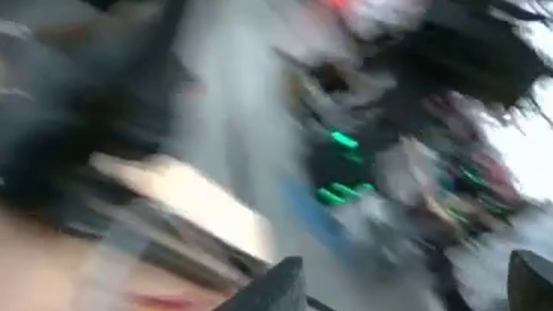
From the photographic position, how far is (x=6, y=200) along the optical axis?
0.46 metres

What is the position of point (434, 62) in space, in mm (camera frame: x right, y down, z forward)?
(90, -53, 272)

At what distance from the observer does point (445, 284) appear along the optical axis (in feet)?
12.55

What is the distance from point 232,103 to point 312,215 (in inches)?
34.39

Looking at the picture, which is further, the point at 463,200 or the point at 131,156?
the point at 463,200

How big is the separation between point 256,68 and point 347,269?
1530 mm

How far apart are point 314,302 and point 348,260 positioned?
74.8cm

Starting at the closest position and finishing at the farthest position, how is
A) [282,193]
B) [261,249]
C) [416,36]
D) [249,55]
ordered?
[416,36] → [261,249] → [282,193] → [249,55]

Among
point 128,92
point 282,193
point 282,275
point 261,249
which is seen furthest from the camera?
point 282,193

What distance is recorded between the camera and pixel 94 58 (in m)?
0.44

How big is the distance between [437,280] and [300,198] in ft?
5.08

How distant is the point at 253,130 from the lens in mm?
3028

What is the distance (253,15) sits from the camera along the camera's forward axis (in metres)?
4.00

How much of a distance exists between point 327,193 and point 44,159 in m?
2.98

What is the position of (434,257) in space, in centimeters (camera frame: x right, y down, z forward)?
(118.8, 76.0, 351.4)

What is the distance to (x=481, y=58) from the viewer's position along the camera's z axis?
0.26 metres

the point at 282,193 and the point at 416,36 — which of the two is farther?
the point at 282,193

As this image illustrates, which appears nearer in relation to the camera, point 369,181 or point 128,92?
point 128,92

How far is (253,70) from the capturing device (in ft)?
11.40

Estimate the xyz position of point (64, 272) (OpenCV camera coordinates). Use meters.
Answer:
(-0.189, 0.106, 0.466)

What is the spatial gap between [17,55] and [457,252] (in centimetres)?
342.4

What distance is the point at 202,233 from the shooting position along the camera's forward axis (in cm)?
64.5

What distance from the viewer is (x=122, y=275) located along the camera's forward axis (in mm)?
522
